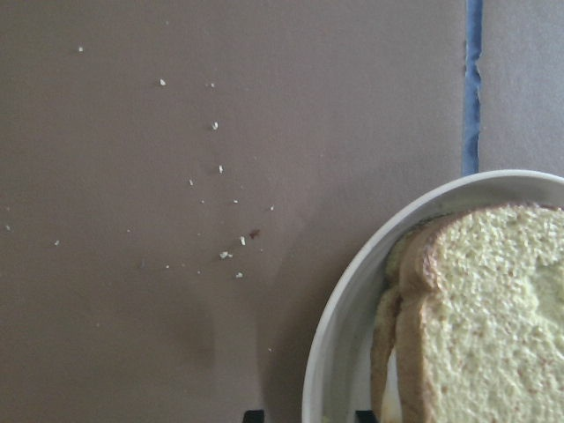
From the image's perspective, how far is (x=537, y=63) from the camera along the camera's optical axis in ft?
0.71

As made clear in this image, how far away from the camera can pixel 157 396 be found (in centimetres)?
17.5

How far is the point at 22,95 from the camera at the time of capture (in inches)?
6.39

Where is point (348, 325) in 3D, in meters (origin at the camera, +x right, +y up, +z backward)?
(0.030, -0.051, -0.187)

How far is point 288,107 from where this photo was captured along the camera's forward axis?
0.19 m

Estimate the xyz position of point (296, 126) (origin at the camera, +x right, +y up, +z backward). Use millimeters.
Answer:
(6, 40, -188)

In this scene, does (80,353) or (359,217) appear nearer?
(80,353)

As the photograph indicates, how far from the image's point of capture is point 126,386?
172 millimetres

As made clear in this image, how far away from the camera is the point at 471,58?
20.8 centimetres

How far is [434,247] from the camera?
15.0 cm

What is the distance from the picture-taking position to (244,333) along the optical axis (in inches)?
7.20

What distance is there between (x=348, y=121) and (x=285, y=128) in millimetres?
31

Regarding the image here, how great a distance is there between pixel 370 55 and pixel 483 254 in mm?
105

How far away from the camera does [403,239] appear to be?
0.18 meters

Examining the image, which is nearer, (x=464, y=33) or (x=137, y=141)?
(x=137, y=141)

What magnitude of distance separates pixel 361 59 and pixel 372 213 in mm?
73

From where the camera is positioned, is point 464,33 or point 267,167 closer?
point 267,167

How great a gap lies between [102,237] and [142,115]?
53 millimetres

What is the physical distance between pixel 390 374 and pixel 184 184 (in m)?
0.12

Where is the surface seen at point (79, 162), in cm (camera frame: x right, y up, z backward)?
(-8.3, 2.1, -16.7)

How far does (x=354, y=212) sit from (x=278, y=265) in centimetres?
4.4
